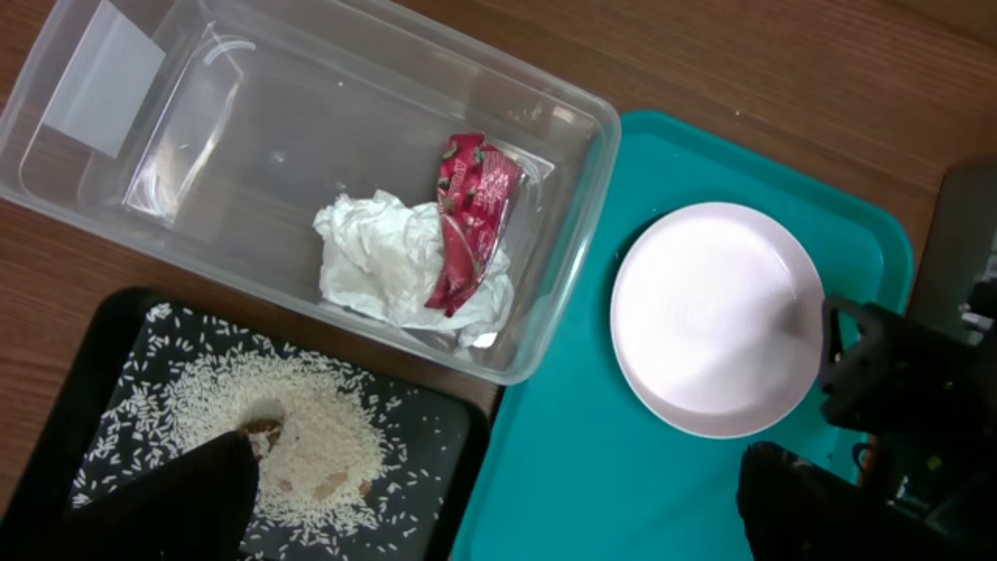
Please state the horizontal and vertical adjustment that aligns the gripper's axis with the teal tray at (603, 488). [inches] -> Shift 3.2 in to the right and 9.8 in down.
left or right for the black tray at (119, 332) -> I'm going with left.
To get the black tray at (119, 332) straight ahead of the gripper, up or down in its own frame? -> For pointing at the black tray at (119, 332), the required vertical shift in the end effector's frame is down.
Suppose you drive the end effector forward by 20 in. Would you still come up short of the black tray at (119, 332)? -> no
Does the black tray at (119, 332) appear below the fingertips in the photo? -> No.
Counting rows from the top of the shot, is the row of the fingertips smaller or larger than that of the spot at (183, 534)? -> The row number is smaller for the fingertips.
